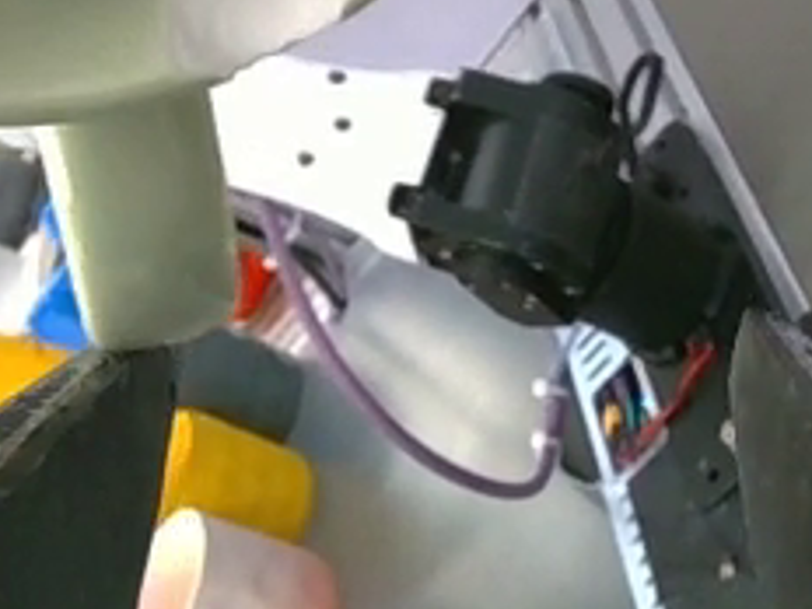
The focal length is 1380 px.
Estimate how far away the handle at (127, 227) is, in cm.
11.7
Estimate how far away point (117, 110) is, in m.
0.103
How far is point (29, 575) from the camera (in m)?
0.101
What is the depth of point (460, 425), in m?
0.731
